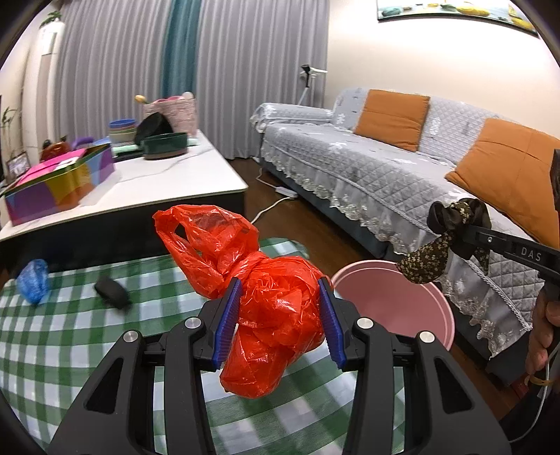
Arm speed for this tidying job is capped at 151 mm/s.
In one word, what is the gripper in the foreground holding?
Bag
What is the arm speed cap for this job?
151 mm/s
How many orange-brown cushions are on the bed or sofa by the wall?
There are two orange-brown cushions.
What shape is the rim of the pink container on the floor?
The rim of the pink container is round.
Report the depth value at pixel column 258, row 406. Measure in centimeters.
15.1 cm
